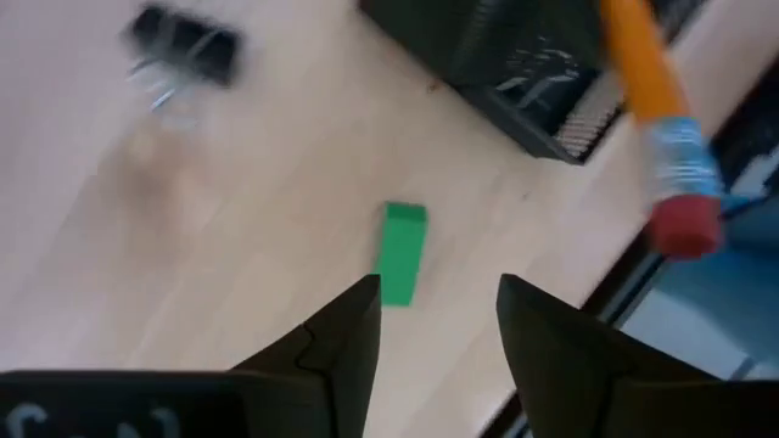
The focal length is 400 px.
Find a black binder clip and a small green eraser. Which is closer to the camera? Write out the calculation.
Black binder clip: pixel (184, 50), depth ~ 14.2 cm
Small green eraser: pixel (401, 251), depth ~ 18.2 cm
Compare the depths: 14.2 < 18.2
Answer: black binder clip
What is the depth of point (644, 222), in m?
0.223
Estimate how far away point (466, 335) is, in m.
0.212
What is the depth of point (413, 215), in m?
0.182
